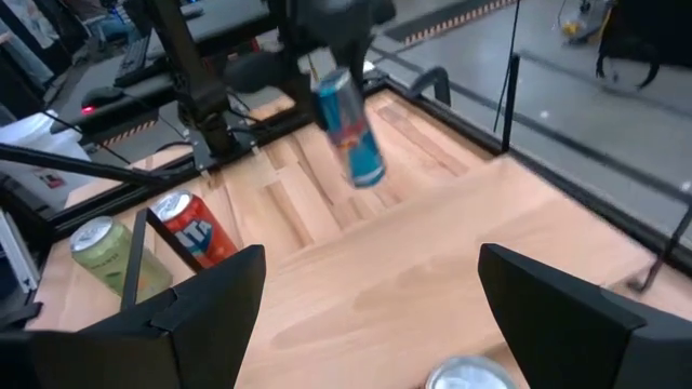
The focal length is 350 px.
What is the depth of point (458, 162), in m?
0.534
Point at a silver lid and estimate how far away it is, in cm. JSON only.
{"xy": [92, 231], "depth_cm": 41.8}
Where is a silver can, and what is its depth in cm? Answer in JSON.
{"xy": [465, 372], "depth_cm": 21.1}
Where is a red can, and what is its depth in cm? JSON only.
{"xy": [181, 210], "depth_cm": 41.1}
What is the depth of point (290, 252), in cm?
48.5
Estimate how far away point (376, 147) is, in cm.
41.5
